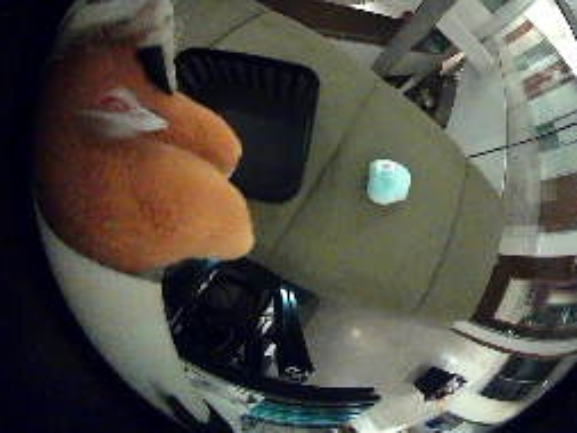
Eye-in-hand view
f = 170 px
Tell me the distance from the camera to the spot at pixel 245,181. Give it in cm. Looks like 43.7cm.
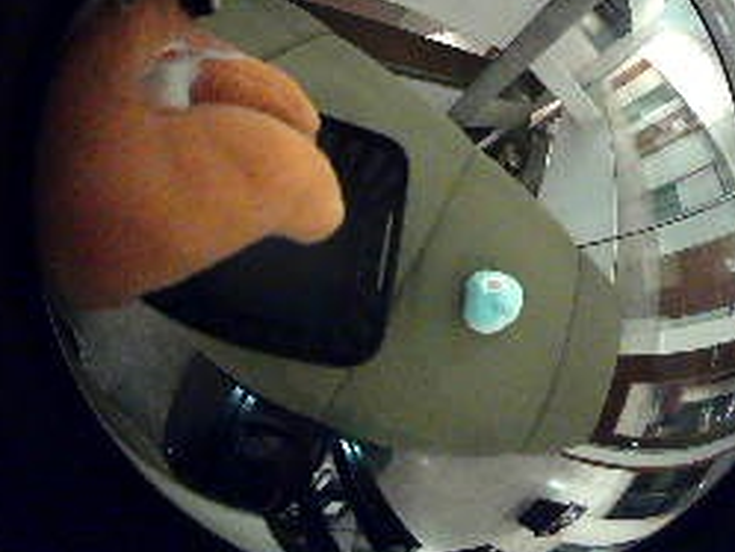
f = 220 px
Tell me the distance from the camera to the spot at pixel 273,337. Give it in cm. Looks like 29.9cm.
